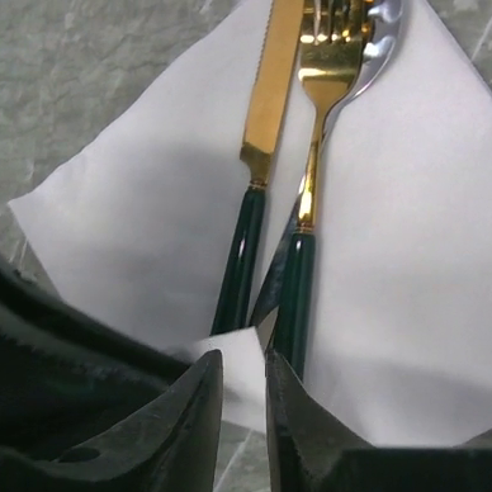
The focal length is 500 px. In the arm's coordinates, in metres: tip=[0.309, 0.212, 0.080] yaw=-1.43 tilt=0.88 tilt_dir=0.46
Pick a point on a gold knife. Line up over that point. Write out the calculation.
Gold knife: pixel (270, 89)
Where the gripper would land: (298, 339)
Error right in the picture ~ -0.015 m
Error up in the picture ~ 0.104 m
Picture right, in the arm's axes = (cos(yaw), sin(yaw)) = (cos(-1.43), sin(-1.43)) = (0.140, -0.990)
Picture up, in the arm's axes = (-sin(yaw), cos(yaw)) = (0.990, 0.140)
Move = error right * picture right + error up * picture up = -0.015 * (0.140, -0.990) + 0.104 * (0.990, 0.140) = (0.101, 0.029) m
Goal = tip + move = (0.309, 0.212) + (0.101, 0.029) = (0.410, 0.241) m
Length of the move = sqrt(0.101**2 + 0.029**2) = 0.105 m
Lined up to begin with (within 0.02 m)? 0.105 >= 0.02, so no
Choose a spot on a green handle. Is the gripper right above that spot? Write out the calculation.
Green handle: pixel (233, 297)
Where the gripper would land: (298, 339)
Error right in the picture ~ -0.029 m
Error up in the picture ~ 0.017 m
Picture right, in the arm's axes = (cos(yaw), sin(yaw)) = (cos(-1.43), sin(-1.43)) = (0.140, -0.990)
Picture up, in the arm's axes = (-sin(yaw), cos(yaw)) = (0.990, 0.140)
Move = error right * picture right + error up * picture up = -0.029 * (0.140, -0.990) + 0.017 * (0.990, 0.140) = (0.013, 0.031) m
Goal = tip + move = (0.309, 0.212) + (0.013, 0.031) = (0.322, 0.243) m
Length of the move = sqrt(0.013**2 + 0.031**2) = 0.034 m
Lined up (within 0.02 m)? 0.034 >= 0.02, so no
